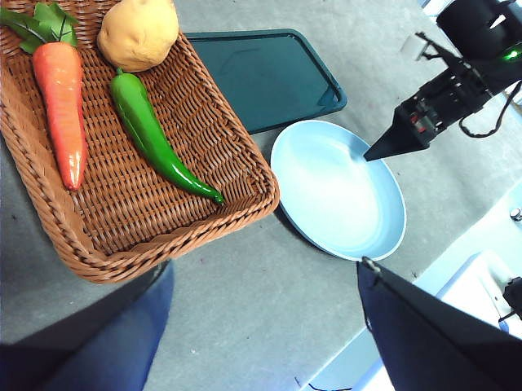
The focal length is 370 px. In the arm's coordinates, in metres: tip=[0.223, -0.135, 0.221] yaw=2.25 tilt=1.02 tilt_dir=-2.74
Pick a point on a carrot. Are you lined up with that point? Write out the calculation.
Carrot: at (63, 102)
Where the gripper would land, going straight down: (158, 370)
Offset right in the picture ≈ -0.122 m
Offset up in the picture ≈ 0.193 m
Picture right, in the arm's axes = (cos(yaw), sin(yaw)) = (cos(2.25), sin(2.25)) = (-0.628, 0.778)
Picture up, in the arm's axes = (-sin(yaw), cos(yaw)) = (-0.778, -0.628)
Move = offset right · picture right + offset up · picture up = -0.122 · (-0.628, 0.778) + 0.193 · (-0.778, -0.628) = (-0.074, -0.216) m
New position = tip + move = (0.223, -0.135) + (-0.074, -0.216) = (0.149, -0.351) m
Distance to move = √((-0.074)² + (-0.216)²) = 0.228 m
Lined up (within 0.02 m)? 0.228 ≥ 0.02, so no
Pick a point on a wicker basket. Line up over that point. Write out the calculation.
Wicker basket: at (245, 174)
Where the gripper would land, going straight down: (158, 370)
Offset right in the picture ≈ 0.046 m
Offset up in the picture ≈ 0.172 m
Picture right, in the arm's axes = (cos(yaw), sin(yaw)) = (cos(2.25), sin(2.25)) = (-0.628, 0.778)
Picture up, in the arm's axes = (-sin(yaw), cos(yaw)) = (-0.778, -0.628)
Move = offset right · picture right + offset up · picture up = 0.046 · (-0.628, 0.778) + 0.172 · (-0.778, -0.628) = (-0.163, -0.072) m
New position = tip + move = (0.223, -0.135) + (-0.163, -0.072) = (0.060, -0.207) m
Distance to move = √((-0.163)² + (-0.072)²) = 0.178 m
Lined up before moving (within 0.02 m)? 0.178 ≥ 0.02, so no
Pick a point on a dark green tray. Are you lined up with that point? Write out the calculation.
Dark green tray: at (269, 72)
Where the gripper would land, going straight down: (158, 370)
Offset right in the picture ≈ 0.090 m
Offset up in the picture ≈ 0.393 m
Picture right, in the arm's axes = (cos(yaw), sin(yaw)) = (cos(2.25), sin(2.25)) = (-0.628, 0.778)
Picture up, in the arm's axes = (-sin(yaw), cos(yaw)) = (-0.778, -0.628)
Move = offset right · picture right + offset up · picture up = 0.090 · (-0.628, 0.778) + 0.393 · (-0.778, -0.628) = (-0.362, -0.177) m
New position = tip + move = (0.223, -0.135) + (-0.362, -0.177) = (-0.139, -0.312) m
Distance to move = √((-0.362)² + (-0.177)²) = 0.403 m
Lined up (within 0.02 m)? 0.403 ≥ 0.02, so no
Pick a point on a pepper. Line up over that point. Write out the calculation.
Pepper: at (152, 137)
Where the gripper would land, going straight down: (158, 370)
Offset right in the picture ≈ -0.046 m
Offset up in the picture ≈ 0.190 m
Picture right, in the arm's axes = (cos(yaw), sin(yaw)) = (cos(2.25), sin(2.25)) = (-0.628, 0.778)
Picture up, in the arm's axes = (-sin(yaw), cos(yaw)) = (-0.778, -0.628)
Move = offset right · picture right + offset up · picture up = -0.046 · (-0.628, 0.778) + 0.190 · (-0.778, -0.628) = (-0.119, -0.155) m
New position = tip + move = (0.223, -0.135) + (-0.119, -0.155) = (0.104, -0.290) m
Distance to move = √((-0.119)² + (-0.155)²) = 0.195 m
Lined up before moving (within 0.02 m)? 0.195 ≥ 0.02, so no
